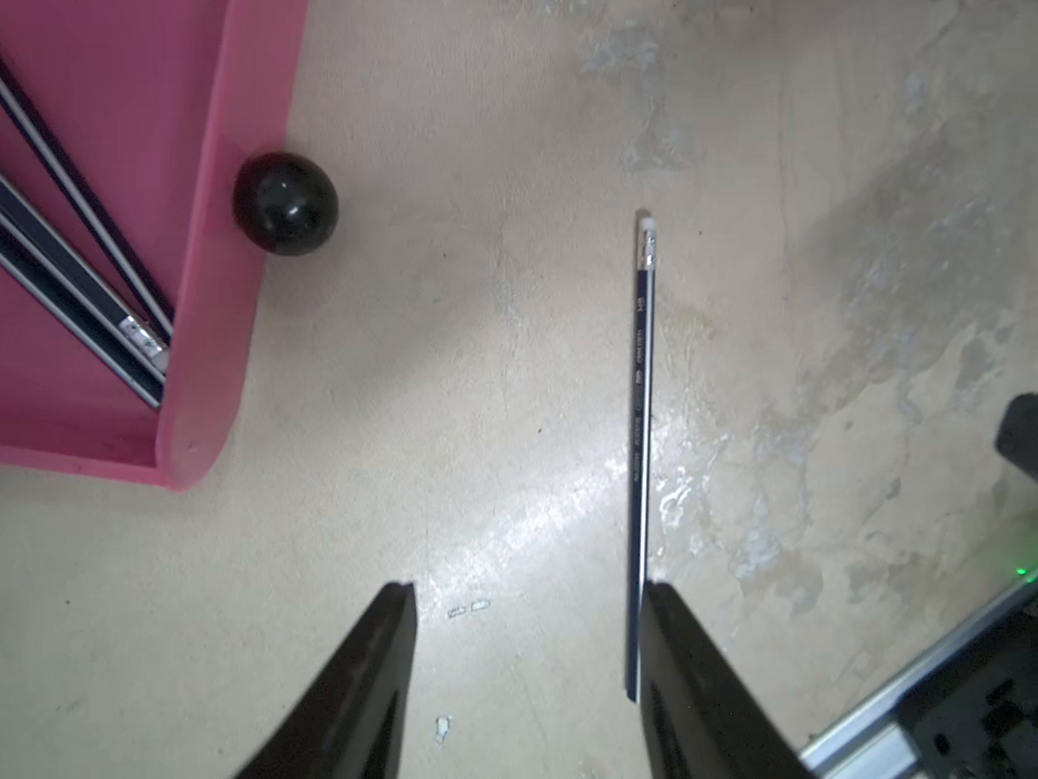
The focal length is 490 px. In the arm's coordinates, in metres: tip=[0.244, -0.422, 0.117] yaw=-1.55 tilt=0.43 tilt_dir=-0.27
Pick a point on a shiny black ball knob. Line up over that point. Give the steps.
Shiny black ball knob: pixel (285, 194)
Going straight down, the gripper lands at: (505, 456)
Offset right in the picture ≈ -0.067 m
Offset up in the picture ≈ 0.086 m
Picture right, in the arm's axes = (cos(yaw), sin(yaw)) = (cos(-1.55), sin(-1.55)) = (0.021, -1.000)
Picture up, in the arm's axes = (-sin(yaw), cos(yaw)) = (1.000, 0.021)
Move = offset right · picture right + offset up · picture up = -0.067 · (0.021, -1.000) + 0.086 · (1.000, 0.021) = (0.085, 0.069) m
New position = tip + move = (0.244, -0.422) + (0.085, 0.069) = (0.329, -0.353) m
Distance to move = √(0.085² + 0.069²) = 0.109 m
Lined up already (within 0.02 m)? 0.109 ≥ 0.02, so no
